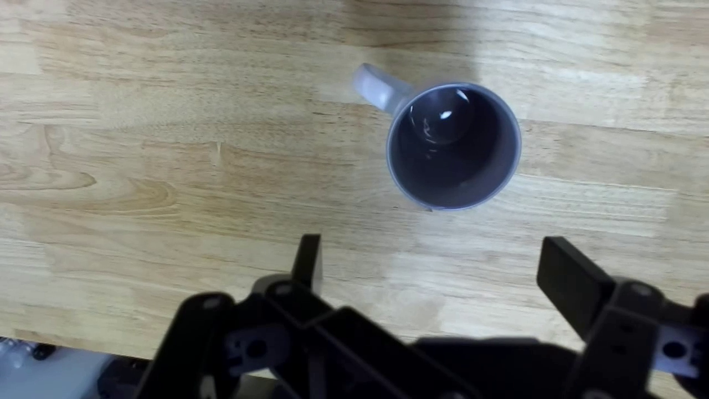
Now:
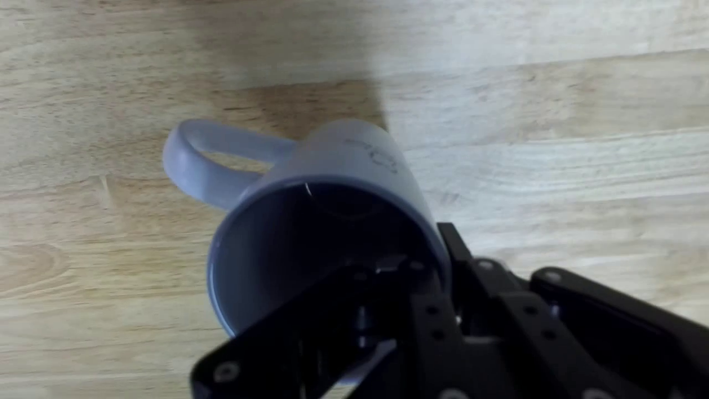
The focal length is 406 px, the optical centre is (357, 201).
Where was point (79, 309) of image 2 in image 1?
[174, 234]
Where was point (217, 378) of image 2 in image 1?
on the gripper
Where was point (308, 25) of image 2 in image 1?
[381, 68]
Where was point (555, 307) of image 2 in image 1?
on the gripper
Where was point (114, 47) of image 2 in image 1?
[251, 60]
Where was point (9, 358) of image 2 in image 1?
[113, 261]
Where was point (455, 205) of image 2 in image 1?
[460, 211]
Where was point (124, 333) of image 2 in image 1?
[200, 259]
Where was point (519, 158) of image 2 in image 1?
[512, 185]
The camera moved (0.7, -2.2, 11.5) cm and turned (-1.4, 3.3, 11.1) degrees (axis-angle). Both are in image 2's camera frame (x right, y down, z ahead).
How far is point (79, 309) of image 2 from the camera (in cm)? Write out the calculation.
Match in image 1: (174, 234)
Lens distortion: small
Corrected for the turn = (174, 234) rotated by (1.4, -3.3, -11.1) degrees = (155, 263)
Parallax in x = 155 - 79 = 76 px
Pixels from centre = 155 - 357 = -202 px
Depth = (focal length × move right - pixels from centre × move ahead) / parallax = (406 × 0.7 - (-202) × 11.5) / 76 = (284.2 - (-2323)) / 76 = 2607.2 / 76 = 34.3 cm
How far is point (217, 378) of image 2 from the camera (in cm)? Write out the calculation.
Match in image 1: it moves with the camera, so can't triangulate
Estimated depth ≈ 8.2 cm
